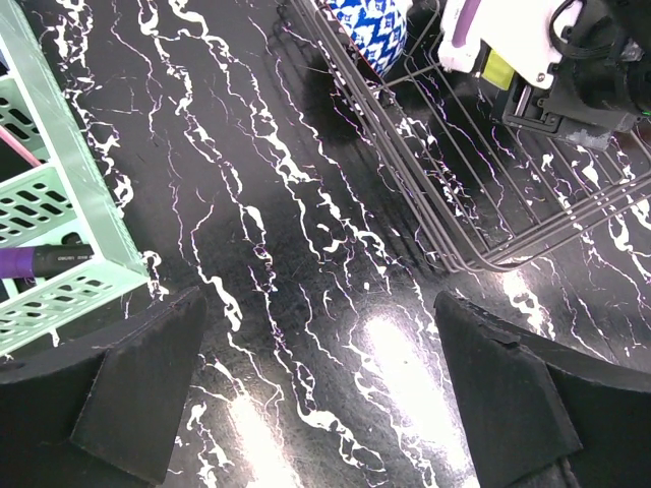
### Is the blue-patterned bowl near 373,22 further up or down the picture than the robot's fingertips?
Up

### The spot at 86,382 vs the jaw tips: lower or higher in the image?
Lower

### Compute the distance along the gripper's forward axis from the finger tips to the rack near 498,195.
Approx. 21.7 cm

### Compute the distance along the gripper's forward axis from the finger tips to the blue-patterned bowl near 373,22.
Approx. 26.3 cm

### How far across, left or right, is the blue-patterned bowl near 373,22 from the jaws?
3.8 cm to the right

